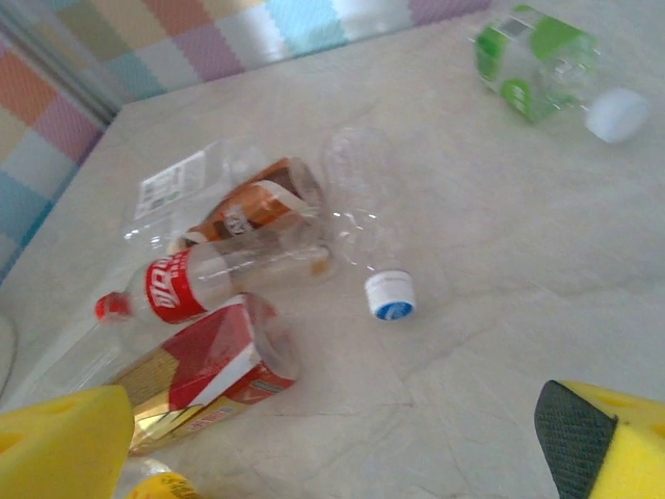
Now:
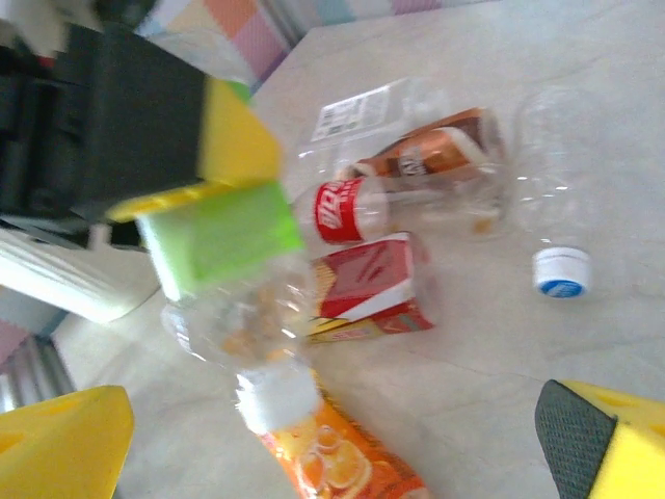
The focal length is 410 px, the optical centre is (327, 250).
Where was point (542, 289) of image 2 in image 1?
[379, 315]
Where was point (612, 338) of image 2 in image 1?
[448, 342]
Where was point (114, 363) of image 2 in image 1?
out of view
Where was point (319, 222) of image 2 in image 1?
[156, 305]
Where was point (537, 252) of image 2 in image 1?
[366, 281]
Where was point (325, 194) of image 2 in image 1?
[155, 274]
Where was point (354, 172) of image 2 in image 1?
[185, 242]
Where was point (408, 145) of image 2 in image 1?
[231, 204]
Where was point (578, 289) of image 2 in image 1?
[407, 307]
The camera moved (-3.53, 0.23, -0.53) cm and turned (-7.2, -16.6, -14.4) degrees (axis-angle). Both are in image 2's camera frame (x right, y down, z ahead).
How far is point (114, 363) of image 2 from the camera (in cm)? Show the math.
In image 1: out of view, so can't triangulate
Depth by eye ≈ 50.0 cm
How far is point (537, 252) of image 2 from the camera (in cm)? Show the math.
In image 1: (366, 281)
Lens distortion: small
Without the rotation = (366, 281) rotated by (7.2, 16.6, 14.4) degrees = (488, 255)
Parallax in x = 488 - 537 = -49 px
Pixels from centre = 488 - 327 = 161 px
Depth = (focal length · move right - pixels from centre · move ahead) / parallax = (410 · (-3.53) - 161 · (-0.53)) / (-49) = (-1447.3 - (-85.33)) / (-49) = -1361.97 / (-49) = 27.8 cm
